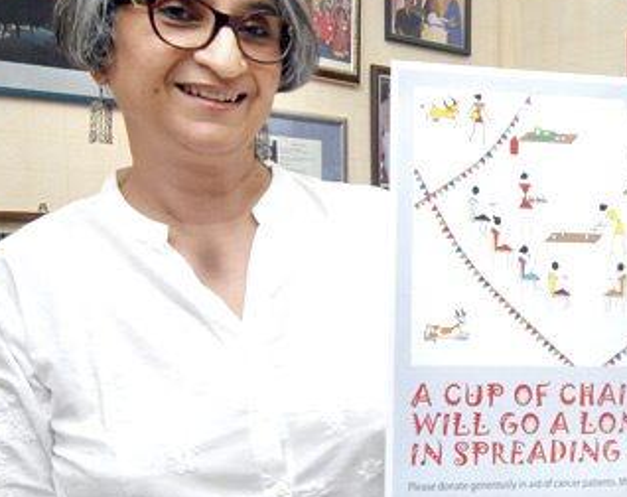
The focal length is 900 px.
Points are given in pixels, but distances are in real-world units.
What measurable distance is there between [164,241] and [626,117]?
1.51 ft

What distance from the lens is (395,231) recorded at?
31.6 inches

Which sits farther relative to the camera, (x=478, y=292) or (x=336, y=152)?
(x=336, y=152)

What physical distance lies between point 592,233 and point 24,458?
57 centimetres

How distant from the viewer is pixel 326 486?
2.79 ft

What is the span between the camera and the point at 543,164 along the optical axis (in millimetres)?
835

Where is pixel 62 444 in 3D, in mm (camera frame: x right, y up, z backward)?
(-236, -185, -850)

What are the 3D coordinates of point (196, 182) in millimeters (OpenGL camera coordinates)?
(-118, 65, -938)

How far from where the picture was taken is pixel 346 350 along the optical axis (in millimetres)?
896

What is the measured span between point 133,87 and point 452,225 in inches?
13.6

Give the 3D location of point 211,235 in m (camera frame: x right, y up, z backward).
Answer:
(-0.10, 0.01, -0.96)

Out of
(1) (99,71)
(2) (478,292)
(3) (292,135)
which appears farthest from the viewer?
(3) (292,135)

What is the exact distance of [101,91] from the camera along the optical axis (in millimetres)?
1869

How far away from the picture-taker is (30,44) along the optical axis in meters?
1.82

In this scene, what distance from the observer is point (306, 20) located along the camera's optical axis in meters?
0.97

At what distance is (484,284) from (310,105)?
5.15 ft

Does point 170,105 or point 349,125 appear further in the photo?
point 349,125

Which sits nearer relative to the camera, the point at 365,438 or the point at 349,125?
the point at 365,438

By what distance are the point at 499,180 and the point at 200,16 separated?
333 mm

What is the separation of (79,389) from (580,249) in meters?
0.48

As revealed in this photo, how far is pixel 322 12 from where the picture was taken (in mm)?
2335

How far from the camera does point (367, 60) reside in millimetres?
2466

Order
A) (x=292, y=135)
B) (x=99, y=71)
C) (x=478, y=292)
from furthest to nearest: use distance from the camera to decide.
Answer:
1. (x=292, y=135)
2. (x=99, y=71)
3. (x=478, y=292)
